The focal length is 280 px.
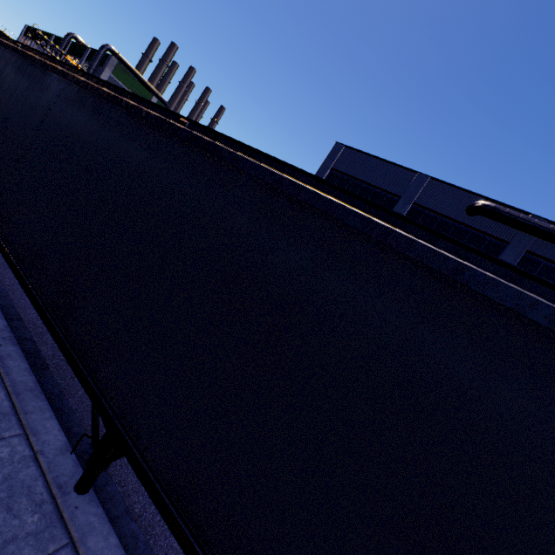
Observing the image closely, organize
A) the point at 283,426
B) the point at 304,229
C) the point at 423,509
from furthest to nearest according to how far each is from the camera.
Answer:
the point at 304,229, the point at 283,426, the point at 423,509

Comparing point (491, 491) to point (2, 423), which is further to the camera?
point (2, 423)

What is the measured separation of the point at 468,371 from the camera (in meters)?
1.57

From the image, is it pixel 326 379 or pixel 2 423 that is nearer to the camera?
pixel 326 379

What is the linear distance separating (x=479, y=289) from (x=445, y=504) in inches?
46.9

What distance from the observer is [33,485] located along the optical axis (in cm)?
266

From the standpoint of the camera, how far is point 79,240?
3333 millimetres

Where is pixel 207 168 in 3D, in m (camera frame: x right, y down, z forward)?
(-0.68, -1.05, 2.71)

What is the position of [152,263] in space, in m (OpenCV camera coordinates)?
(-1.24, -0.14, 2.76)

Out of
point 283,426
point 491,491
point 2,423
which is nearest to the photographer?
point 491,491

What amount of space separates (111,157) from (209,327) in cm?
262

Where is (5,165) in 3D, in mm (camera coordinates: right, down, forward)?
(-4458, -1837, 4582)

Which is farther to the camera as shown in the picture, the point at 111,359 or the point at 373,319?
the point at 111,359

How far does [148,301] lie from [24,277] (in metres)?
2.27

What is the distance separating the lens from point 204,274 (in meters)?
2.47

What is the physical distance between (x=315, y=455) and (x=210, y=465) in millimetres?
836

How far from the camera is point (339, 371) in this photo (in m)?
1.85

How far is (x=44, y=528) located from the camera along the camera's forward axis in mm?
2433

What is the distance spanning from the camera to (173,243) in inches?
106

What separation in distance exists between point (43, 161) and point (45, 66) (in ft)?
6.50

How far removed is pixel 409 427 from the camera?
5.36 ft

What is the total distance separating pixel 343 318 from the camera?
191 cm

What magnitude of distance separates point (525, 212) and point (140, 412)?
2516cm
